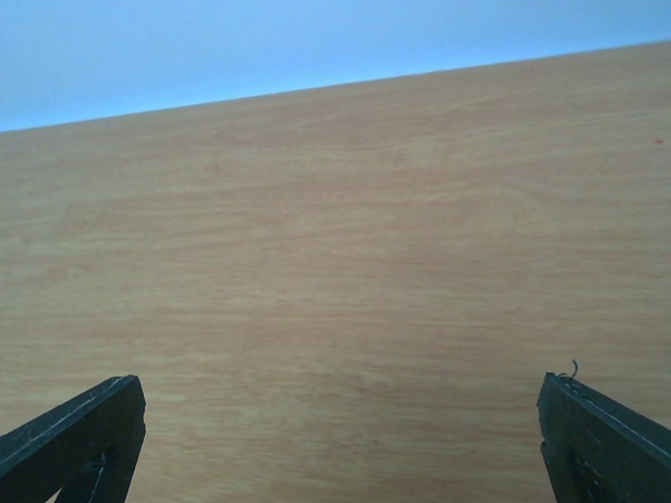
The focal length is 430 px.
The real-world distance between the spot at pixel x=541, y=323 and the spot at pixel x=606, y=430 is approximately 12.2 cm.
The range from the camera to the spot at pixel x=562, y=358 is 17.3 cm.
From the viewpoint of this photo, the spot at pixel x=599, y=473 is 7.4 cm away.
